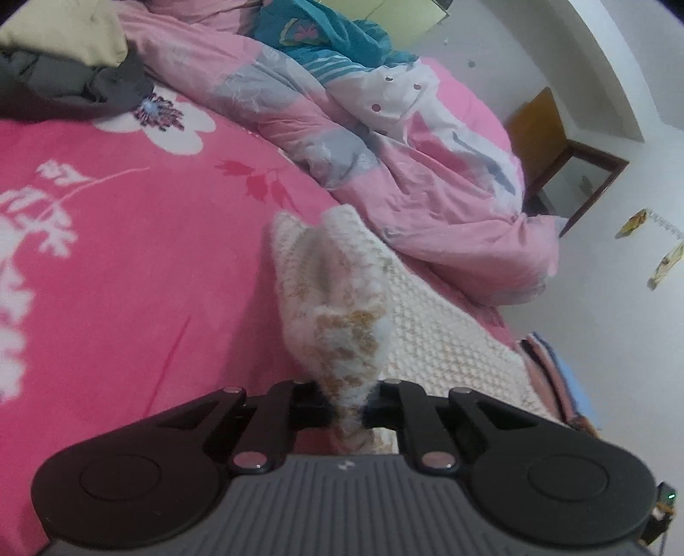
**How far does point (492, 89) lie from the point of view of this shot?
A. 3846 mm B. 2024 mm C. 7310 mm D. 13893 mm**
B. 2024 mm

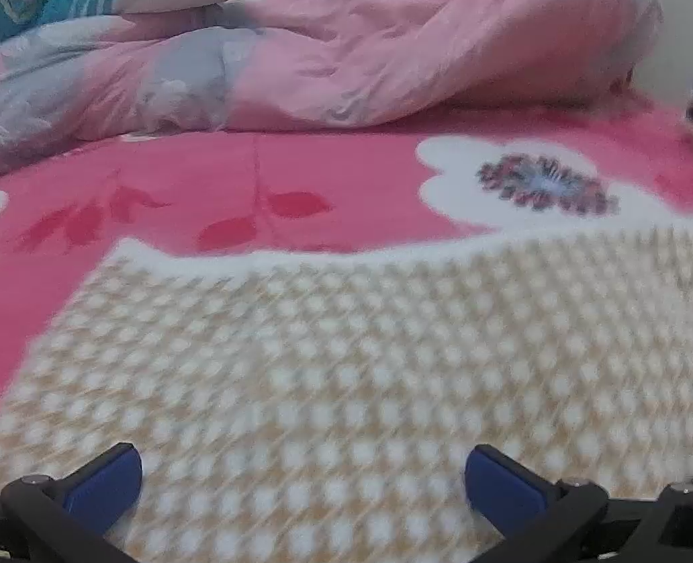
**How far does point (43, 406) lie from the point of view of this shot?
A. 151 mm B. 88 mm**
A. 151 mm

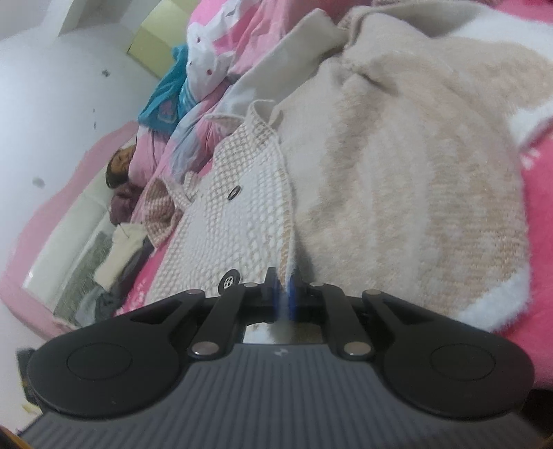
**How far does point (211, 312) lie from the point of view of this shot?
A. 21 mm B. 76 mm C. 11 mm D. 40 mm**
B. 76 mm

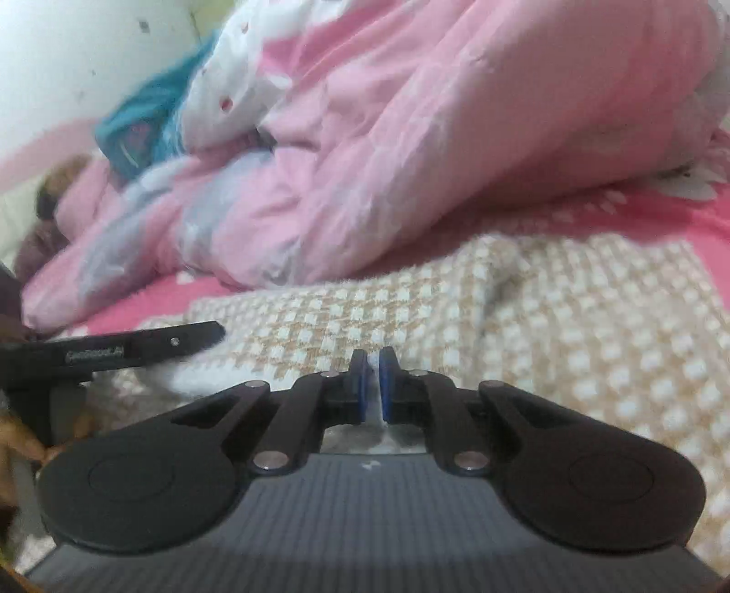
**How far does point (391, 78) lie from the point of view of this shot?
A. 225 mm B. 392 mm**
A. 225 mm

